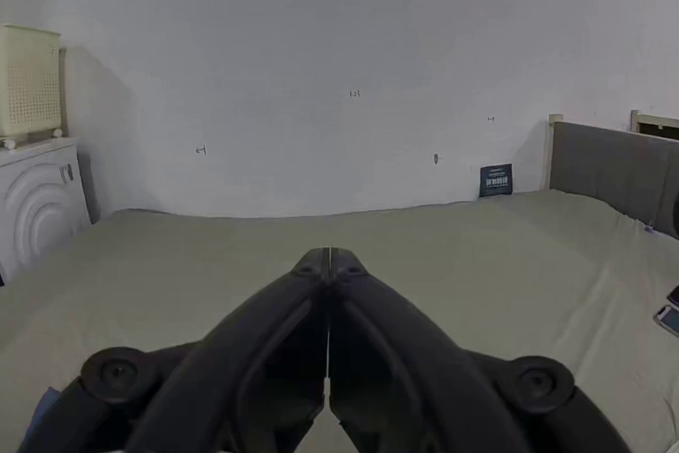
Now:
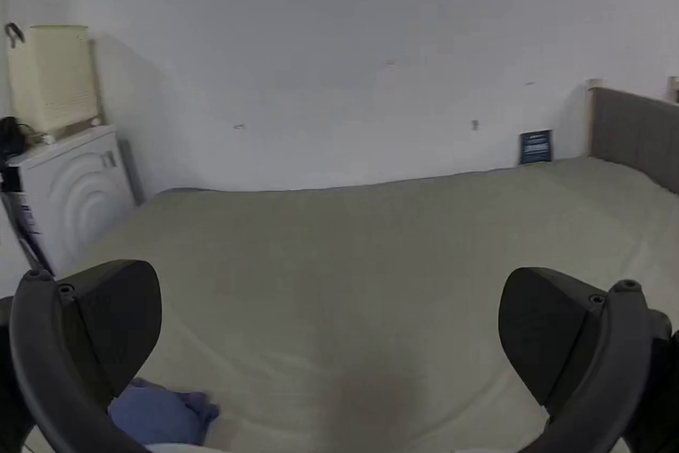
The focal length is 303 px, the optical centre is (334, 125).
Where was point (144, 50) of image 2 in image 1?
[112, 64]
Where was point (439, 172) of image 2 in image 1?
[399, 204]
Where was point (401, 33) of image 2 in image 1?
[366, 66]
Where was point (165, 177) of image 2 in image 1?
[121, 196]
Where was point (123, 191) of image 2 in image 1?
[79, 206]
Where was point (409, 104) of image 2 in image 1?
[371, 136]
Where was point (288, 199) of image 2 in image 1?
[246, 225]
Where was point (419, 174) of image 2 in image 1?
[379, 206]
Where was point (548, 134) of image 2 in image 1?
[509, 168]
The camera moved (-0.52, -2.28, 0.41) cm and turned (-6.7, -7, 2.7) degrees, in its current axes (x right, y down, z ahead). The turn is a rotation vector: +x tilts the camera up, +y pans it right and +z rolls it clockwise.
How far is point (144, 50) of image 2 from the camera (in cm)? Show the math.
Same point in image 1: (112, 64)
Lens distortion: too large to triangulate
Depth ≈ 118.8 cm
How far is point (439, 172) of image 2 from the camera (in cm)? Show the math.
Same point in image 1: (399, 204)
Lens distortion: small
Corrected for the turn = (399, 204) rotated by (6.7, 7, -2.7) degrees = (440, 165)
Shift in y = 165 - 172 = -7 px, too small to triangulate
Depth ≈ 121.5 cm
